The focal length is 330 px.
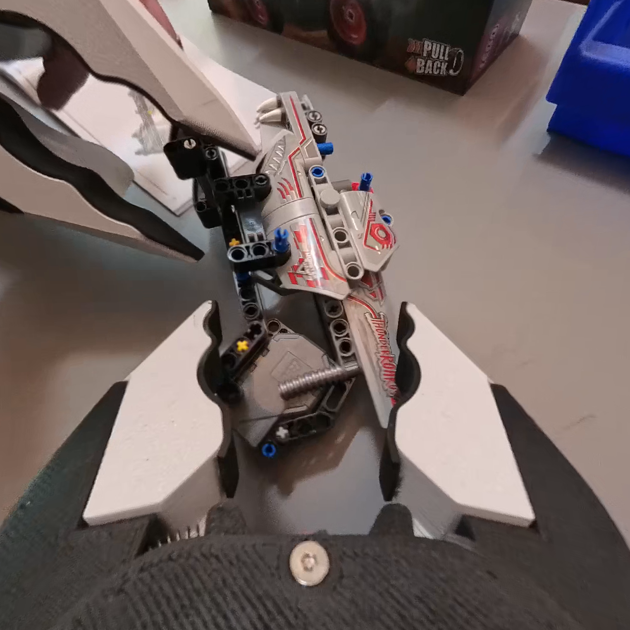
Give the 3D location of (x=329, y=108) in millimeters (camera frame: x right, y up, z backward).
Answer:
(10, 152, -257)

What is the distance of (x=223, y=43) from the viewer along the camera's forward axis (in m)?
0.309

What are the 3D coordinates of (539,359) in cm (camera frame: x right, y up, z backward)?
(10.6, -2.2, -16.0)

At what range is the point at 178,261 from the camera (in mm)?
203

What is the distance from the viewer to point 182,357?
0.096 meters

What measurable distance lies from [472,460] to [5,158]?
16.8 centimetres

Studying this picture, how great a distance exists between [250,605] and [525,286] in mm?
188

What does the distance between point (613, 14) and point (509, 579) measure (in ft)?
0.943

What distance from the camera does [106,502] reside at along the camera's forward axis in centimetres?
5.9

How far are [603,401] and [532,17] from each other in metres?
0.315

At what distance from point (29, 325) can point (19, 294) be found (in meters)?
0.027

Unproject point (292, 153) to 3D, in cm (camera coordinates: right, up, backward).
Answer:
(-1.0, 7.0, -14.9)

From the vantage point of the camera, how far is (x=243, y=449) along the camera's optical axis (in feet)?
0.496

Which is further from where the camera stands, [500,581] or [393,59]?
[393,59]

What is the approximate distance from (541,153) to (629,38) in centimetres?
13.6

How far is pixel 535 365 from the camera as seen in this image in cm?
15.9

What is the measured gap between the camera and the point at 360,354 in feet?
0.411

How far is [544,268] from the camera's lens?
0.597 feet

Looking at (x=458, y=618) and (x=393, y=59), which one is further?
(x=393, y=59)

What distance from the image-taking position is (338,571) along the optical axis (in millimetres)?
47
